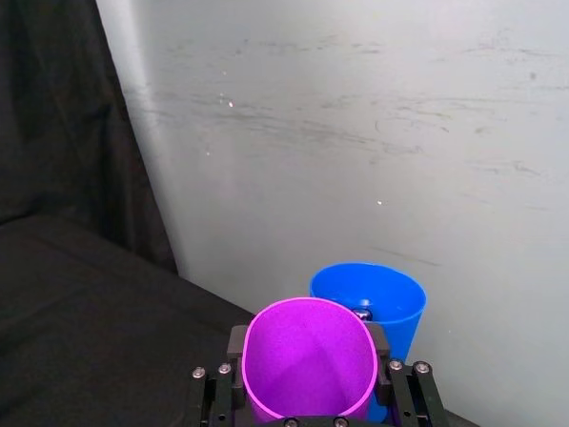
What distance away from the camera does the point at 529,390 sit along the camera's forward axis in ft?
1.972

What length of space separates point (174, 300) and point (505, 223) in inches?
18.22

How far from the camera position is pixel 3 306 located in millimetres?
485

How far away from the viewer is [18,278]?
540mm

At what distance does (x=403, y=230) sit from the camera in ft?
2.037

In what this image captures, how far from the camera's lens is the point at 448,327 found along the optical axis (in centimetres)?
64.5

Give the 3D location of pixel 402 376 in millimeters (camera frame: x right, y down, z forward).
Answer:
(43, 60, 136)

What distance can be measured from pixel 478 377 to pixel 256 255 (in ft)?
1.629

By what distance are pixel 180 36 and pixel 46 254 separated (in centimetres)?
47.9

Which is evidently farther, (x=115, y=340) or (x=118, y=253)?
(x=118, y=253)

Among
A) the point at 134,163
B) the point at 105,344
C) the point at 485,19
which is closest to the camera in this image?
the point at 105,344

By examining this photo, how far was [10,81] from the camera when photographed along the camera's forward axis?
0.639 m

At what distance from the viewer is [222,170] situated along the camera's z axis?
0.825 m

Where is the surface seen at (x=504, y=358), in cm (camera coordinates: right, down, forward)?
(35.6, 23.5, 60.5)

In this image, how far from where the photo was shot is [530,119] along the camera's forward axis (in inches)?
18.05

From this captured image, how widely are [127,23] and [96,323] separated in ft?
2.198

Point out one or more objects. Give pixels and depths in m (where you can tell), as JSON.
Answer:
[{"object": "purple cup", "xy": [311, 357], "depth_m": 0.170}, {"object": "blue cup", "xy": [381, 294]}]

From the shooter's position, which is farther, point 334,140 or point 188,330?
point 334,140
